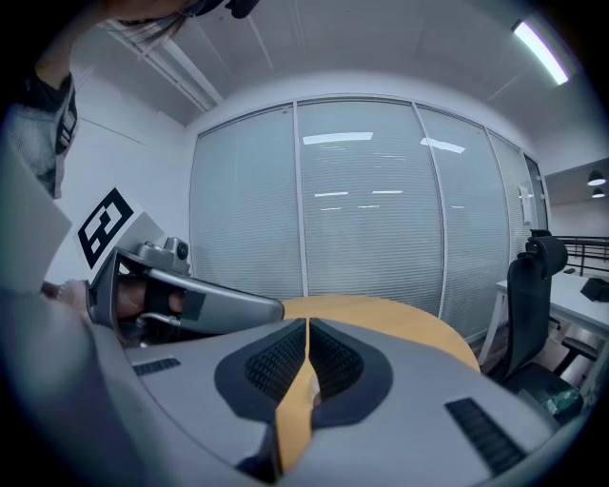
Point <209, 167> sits one hundred ten centimetres from the camera.
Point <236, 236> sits one hundred eight centimetres from the camera.
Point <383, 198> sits ninety-two centimetres from the camera.
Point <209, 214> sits one hundred eleven centimetres from the camera.
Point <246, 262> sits one hundred eight centimetres from the camera.
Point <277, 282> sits one hundred five centimetres from the camera.
